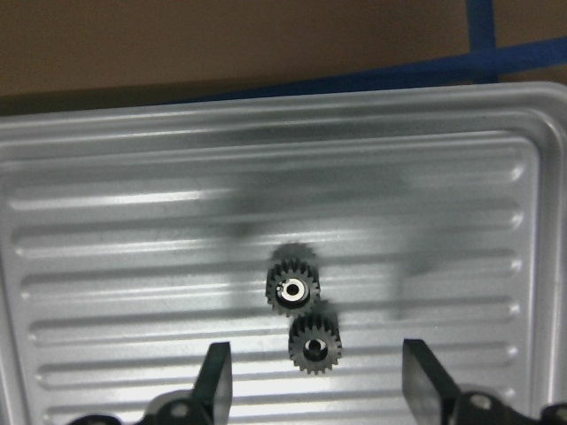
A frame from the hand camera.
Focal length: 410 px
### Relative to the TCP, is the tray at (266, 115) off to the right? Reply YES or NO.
NO.

